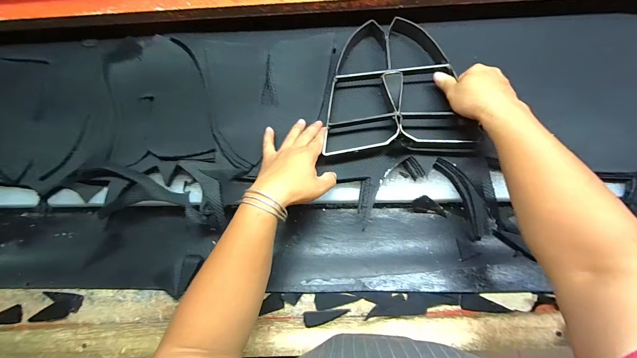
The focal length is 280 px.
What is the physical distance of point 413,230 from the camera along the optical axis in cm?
47.1

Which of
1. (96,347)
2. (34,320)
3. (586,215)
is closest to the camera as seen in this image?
(586,215)

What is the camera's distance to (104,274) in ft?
1.513

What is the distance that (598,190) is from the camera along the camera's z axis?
0.285m

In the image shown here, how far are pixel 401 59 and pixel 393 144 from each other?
176 millimetres

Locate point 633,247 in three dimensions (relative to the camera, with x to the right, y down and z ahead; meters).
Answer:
(0.286, 0.062, 0.251)

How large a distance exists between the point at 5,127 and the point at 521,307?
884mm

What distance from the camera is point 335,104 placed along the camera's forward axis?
0.474 metres

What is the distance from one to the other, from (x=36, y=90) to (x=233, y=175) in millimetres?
389

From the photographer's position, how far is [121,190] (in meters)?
0.452

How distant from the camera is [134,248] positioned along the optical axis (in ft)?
1.531

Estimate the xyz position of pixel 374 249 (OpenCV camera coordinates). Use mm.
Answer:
(94, 118, 464)

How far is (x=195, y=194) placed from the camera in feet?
1.531

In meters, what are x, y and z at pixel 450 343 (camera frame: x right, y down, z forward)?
(0.180, 0.224, 0.376)

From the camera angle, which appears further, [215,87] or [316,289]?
[215,87]

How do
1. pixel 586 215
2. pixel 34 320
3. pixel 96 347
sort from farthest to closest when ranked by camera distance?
pixel 34 320
pixel 96 347
pixel 586 215

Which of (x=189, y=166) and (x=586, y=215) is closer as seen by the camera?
(x=586, y=215)

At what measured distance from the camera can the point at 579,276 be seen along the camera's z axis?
0.266 meters

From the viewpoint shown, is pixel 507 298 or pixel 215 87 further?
pixel 215 87

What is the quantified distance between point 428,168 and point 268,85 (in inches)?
12.03

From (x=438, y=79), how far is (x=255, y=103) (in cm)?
30.5

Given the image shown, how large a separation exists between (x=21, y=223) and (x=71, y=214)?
0.084 m

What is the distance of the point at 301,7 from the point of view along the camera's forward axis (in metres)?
0.462
